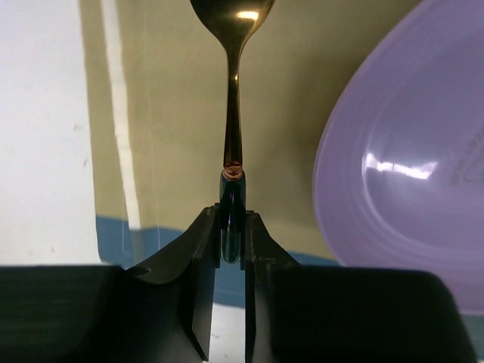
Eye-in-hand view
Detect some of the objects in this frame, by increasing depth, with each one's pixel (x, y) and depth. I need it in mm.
1. beige cloth placemat: [294, 70], 142 mm
2. purple bowl: [398, 176], 166 mm

